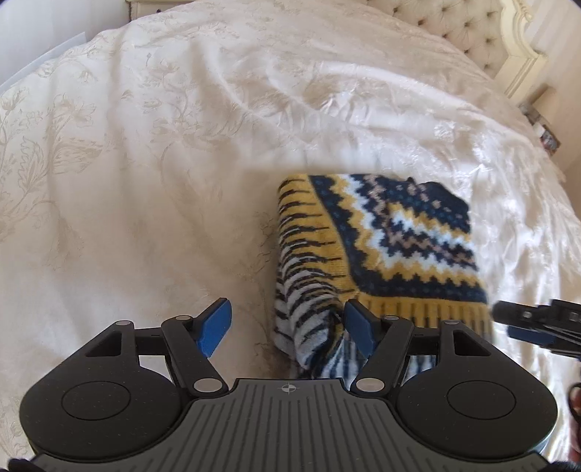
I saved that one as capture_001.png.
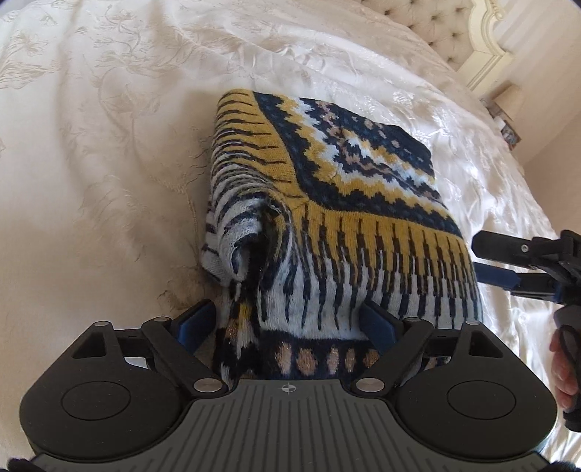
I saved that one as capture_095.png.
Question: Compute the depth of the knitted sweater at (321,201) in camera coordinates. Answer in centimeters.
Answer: 16.0

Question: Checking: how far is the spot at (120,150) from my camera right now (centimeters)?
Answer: 14.6

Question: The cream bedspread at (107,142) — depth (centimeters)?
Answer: 14.3

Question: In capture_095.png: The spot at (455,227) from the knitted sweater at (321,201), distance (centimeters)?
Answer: 12.4

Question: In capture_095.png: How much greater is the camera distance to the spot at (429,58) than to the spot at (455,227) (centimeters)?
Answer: 79.3

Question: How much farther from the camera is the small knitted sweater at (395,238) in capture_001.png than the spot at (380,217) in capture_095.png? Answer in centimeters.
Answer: 5.9

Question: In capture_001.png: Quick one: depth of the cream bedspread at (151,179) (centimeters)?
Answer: 21.3

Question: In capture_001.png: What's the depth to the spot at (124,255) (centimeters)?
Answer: 17.7

